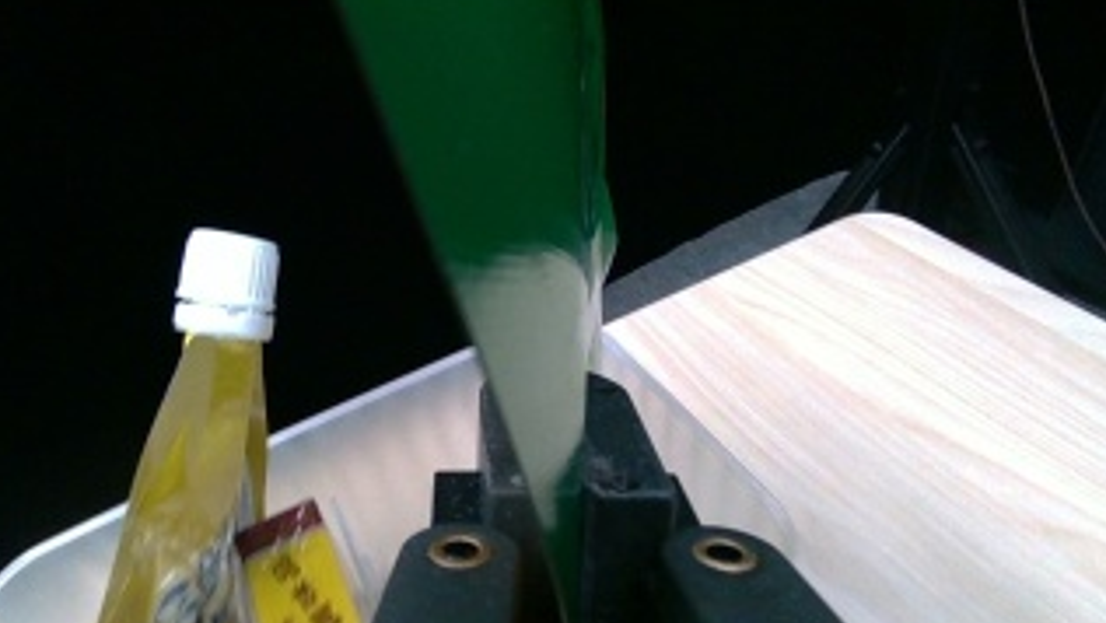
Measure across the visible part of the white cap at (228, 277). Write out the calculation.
True size ≈ 2.3 cm
Edge pixels: (221, 338), (234, 234)
Size in pixels = √((234 - 221)² + (338 - 234)²) = 105 px
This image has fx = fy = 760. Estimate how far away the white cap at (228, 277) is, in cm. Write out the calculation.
Depth = focal length × true size / size in pixels = 760 × 2.3 / 105 = 16.6 cm
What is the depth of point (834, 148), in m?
1.12
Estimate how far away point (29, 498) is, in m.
0.91
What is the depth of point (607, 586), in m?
0.08
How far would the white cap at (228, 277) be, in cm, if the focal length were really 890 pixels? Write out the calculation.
Depth = focal length × true size / size in pixels = 890 × 2.3 / 105 = 19.5 cm
